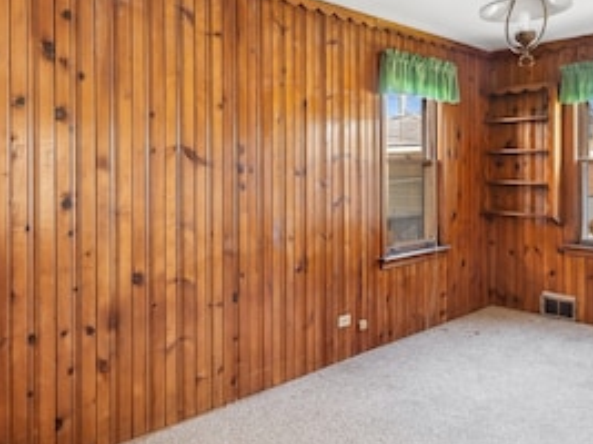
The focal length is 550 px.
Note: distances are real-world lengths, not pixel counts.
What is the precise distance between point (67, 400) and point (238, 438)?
856 millimetres

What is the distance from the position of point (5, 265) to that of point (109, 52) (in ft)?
3.61

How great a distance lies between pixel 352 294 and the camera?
4.06m

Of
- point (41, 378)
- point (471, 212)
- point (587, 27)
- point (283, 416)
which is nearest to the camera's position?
point (41, 378)

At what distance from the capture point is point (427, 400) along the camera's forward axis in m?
3.34

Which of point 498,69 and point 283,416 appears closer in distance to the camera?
point 283,416

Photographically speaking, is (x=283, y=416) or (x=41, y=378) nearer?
(x=41, y=378)

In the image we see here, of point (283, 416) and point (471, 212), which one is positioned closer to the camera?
point (283, 416)

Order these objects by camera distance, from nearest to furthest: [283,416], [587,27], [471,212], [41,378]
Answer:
[41,378] < [283,416] < [587,27] < [471,212]

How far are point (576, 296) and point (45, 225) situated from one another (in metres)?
4.28

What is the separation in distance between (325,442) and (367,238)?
5.44 feet

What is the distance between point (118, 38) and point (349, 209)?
78.7 inches

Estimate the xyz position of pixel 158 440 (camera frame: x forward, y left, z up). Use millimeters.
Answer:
(2932, 689, -1089)

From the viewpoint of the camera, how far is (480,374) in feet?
12.2

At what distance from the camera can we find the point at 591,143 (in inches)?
185

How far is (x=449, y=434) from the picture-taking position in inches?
116

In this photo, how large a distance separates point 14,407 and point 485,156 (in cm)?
433

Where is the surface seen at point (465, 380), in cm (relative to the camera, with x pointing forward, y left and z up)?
(363, -109, -100)

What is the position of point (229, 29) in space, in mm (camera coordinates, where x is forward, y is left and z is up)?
(3169, 385, 1139)

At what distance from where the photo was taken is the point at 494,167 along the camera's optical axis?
5.24 m

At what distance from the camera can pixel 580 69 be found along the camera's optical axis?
14.8ft

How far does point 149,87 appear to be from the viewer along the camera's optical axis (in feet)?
9.32

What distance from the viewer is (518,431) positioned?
2956mm
